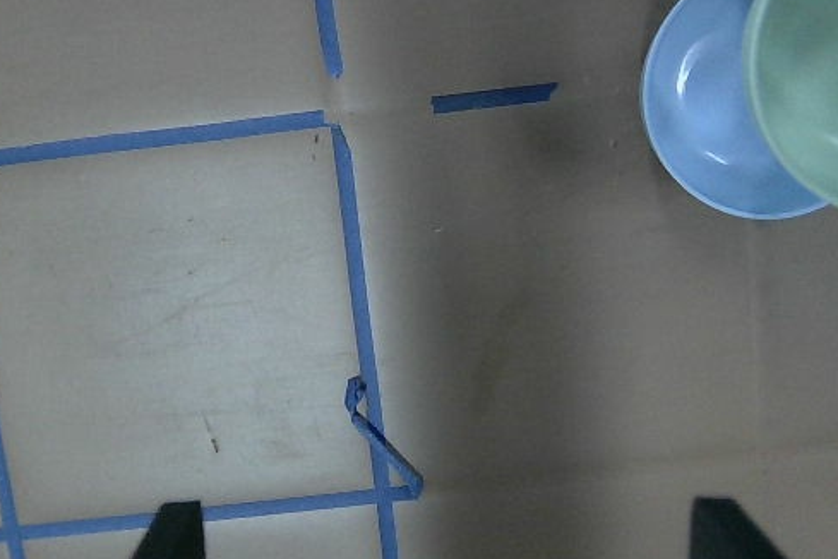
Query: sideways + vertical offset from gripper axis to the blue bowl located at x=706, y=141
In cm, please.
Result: It's 17.0 cm to the right and 7.2 cm up.
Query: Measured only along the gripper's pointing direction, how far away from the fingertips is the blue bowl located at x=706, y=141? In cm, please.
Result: About 30.6 cm.
